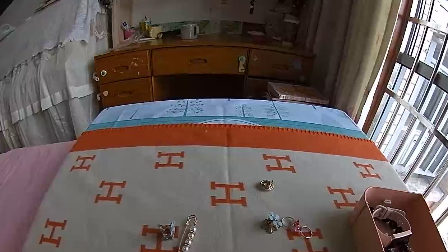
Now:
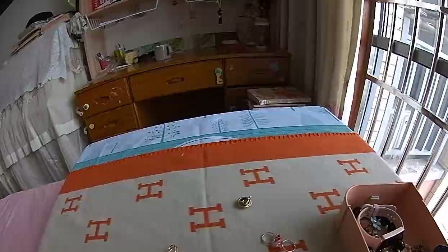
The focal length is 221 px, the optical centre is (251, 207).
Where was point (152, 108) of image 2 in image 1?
[168, 85]
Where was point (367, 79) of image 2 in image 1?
[386, 93]
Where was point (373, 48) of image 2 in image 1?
[396, 64]
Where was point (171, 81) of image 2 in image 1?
[193, 61]
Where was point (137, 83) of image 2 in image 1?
[159, 58]
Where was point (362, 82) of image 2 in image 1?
[381, 94]
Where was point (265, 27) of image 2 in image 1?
[294, 25]
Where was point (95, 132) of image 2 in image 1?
[108, 99]
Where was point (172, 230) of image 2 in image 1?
[192, 201]
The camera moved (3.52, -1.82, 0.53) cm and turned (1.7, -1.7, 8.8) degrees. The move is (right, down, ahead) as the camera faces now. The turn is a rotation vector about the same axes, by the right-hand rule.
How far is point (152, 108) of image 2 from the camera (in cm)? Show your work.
Same point in image 1: (168, 85)
Lens distortion: too large to triangulate
Depth ≈ 113.7 cm
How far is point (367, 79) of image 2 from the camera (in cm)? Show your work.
Same point in image 1: (386, 93)
Lens distortion: too large to triangulate
Depth ≈ 76.2 cm
